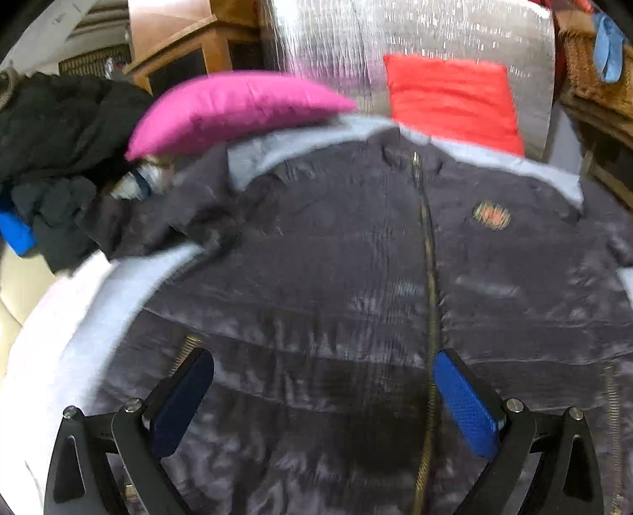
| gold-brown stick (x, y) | no gold-brown stick in view |
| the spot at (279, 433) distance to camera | 12.6 cm |
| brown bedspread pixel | not visible |
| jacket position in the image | (344, 248) |
